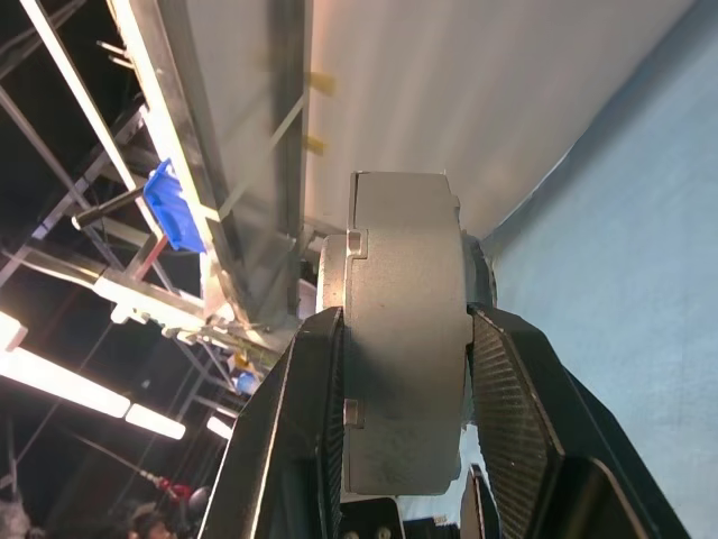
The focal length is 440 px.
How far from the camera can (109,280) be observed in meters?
1.045

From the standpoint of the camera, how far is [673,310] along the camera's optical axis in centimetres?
43.2

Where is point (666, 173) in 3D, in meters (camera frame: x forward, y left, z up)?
(0.536, -0.386, 0.117)

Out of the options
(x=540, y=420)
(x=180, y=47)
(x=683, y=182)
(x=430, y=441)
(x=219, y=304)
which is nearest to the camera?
(x=540, y=420)

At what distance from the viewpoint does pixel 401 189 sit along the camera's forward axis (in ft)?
0.375

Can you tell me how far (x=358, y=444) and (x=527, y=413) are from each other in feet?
0.146

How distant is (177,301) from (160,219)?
0.341 m

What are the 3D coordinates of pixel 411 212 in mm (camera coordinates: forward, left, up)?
(107, -14, 14)

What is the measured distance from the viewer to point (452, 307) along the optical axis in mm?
94

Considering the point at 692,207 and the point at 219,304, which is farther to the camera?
the point at 219,304

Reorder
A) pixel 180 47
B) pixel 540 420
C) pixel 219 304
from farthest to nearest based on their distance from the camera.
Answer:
pixel 219 304 → pixel 180 47 → pixel 540 420

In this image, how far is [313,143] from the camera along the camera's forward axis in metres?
0.918

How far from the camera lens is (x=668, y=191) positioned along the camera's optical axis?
52.1 centimetres

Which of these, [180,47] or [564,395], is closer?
[564,395]

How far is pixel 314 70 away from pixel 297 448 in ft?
2.681

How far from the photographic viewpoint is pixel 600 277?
1.960ft

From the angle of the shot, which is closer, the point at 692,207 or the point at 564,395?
the point at 564,395

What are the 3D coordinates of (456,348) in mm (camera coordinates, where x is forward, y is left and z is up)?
(93, -22, -17)

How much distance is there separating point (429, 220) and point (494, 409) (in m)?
0.045

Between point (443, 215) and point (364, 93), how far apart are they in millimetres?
770

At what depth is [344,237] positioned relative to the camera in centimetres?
11.6

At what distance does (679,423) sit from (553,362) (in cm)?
40.4

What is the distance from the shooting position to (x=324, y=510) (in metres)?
0.064
